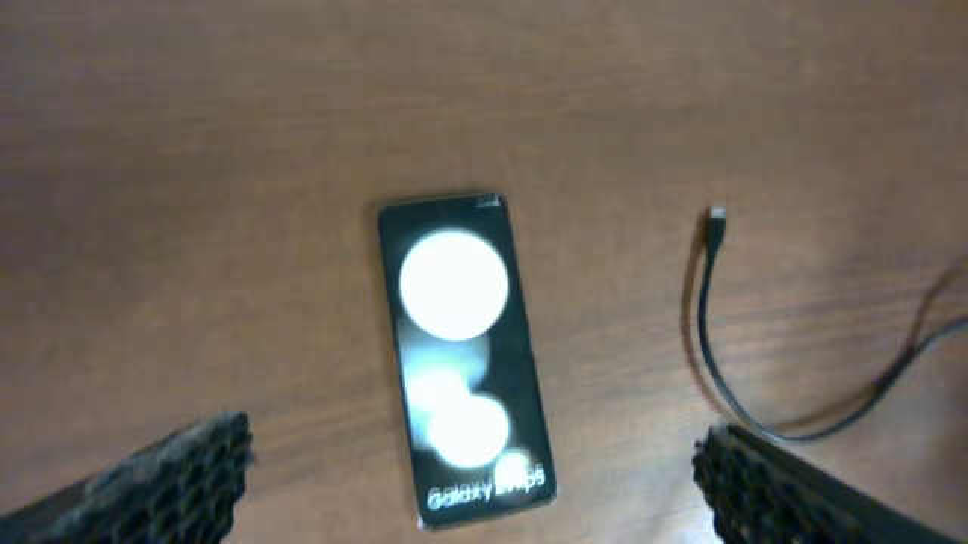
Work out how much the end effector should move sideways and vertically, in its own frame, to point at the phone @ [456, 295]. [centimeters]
left 1.5 cm / down 5.3 cm
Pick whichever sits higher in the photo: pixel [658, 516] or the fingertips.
the fingertips
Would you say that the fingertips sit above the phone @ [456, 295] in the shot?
no
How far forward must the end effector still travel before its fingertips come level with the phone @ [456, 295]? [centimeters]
15.8 cm
